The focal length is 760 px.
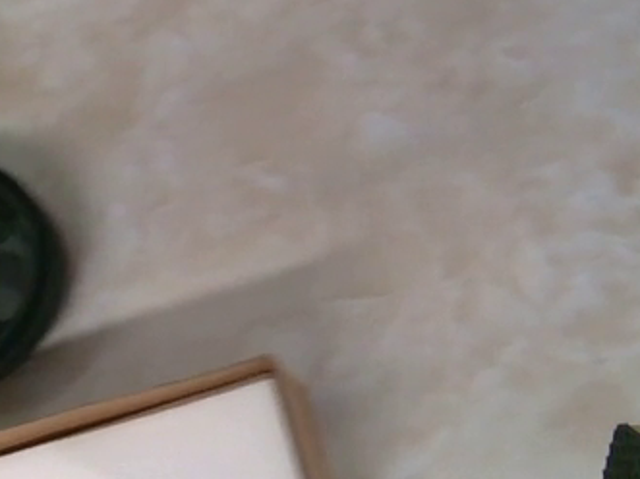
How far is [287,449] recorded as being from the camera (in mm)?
230

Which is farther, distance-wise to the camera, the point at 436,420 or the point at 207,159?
the point at 207,159

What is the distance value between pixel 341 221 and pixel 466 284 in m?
0.052

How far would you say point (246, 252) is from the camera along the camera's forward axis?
30.0 cm

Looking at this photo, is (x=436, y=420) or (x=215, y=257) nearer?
(x=436, y=420)

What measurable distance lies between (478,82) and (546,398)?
0.406 ft

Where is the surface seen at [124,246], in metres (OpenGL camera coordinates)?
(-0.080, -0.003, -0.308)

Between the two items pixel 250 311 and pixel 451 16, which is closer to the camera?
pixel 250 311

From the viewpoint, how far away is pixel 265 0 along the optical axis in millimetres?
337

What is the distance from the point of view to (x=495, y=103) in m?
0.305

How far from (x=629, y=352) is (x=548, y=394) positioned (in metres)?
0.031

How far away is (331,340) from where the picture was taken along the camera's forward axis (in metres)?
0.284

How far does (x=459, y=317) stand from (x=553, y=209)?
53 millimetres

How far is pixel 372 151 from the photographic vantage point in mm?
306

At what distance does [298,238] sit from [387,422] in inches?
2.97

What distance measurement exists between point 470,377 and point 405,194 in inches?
2.83

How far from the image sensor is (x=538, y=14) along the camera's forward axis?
1.034ft

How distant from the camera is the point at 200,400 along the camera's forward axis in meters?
0.237

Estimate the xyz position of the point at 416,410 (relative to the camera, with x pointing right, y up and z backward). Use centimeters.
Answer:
(3.2, -5.8, -27.2)

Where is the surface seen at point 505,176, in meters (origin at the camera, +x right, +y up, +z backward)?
(0.069, 0.024, -0.295)

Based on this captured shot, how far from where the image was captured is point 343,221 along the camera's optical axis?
298mm
